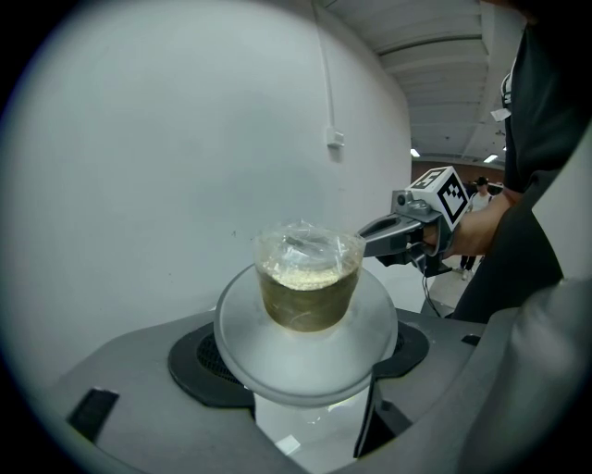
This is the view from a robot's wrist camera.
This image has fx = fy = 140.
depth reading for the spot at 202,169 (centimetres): 34.0
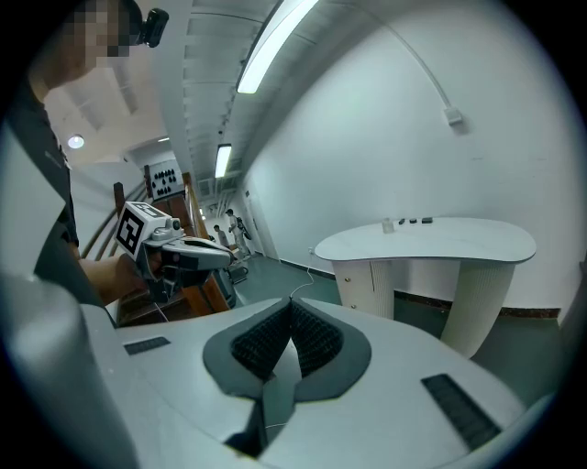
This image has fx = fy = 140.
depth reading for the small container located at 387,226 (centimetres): 74.4
